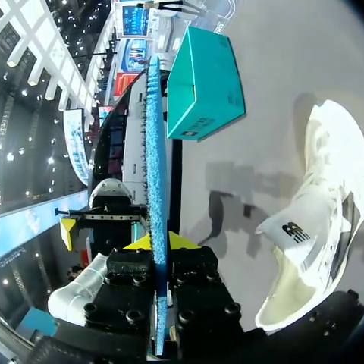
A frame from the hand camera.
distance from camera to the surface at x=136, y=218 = 0.24m
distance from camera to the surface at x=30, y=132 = 3.66m
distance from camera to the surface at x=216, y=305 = 0.05m
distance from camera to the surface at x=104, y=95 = 6.02m
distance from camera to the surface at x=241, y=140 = 0.39m
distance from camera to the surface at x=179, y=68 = 0.54m
